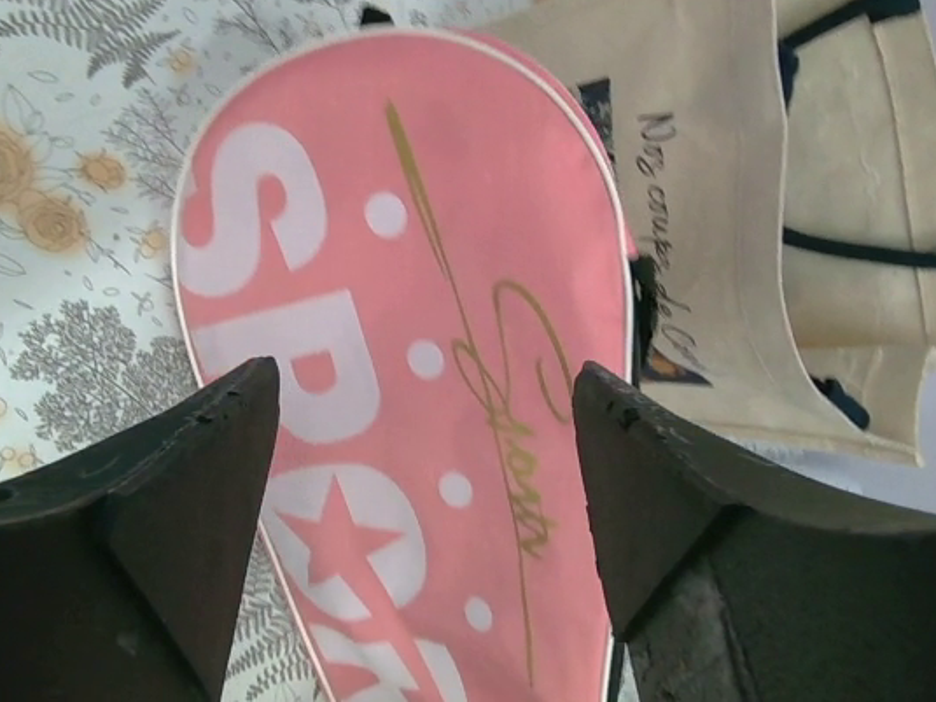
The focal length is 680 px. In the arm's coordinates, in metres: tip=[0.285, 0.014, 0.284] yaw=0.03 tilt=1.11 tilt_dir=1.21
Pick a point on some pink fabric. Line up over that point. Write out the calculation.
Pink fabric: pixel (399, 230)
Going straight down, the gripper lands at: (120, 366)
Error right in the picture ≈ 0.063 m
Error up in the picture ≈ 0.055 m
Picture right, in the arm's axes = (cos(yaw), sin(yaw)) = (cos(0.03), sin(0.03)) = (1.000, 0.030)
Picture up, in the arm's axes = (-sin(yaw), cos(yaw)) = (-0.030, 1.000)
Move = error right × picture right + error up × picture up = 0.063 × (1.000, 0.030) + 0.055 × (-0.030, 1.000) = (0.061, 0.057) m
Target = tip + move = (0.285, 0.014) + (0.061, 0.057) = (0.346, 0.071) m
Distance to move = √(0.061² + 0.057²) = 0.083 m
Lined up before moving (within 0.02 m)? 0.083 ≥ 0.02, so no
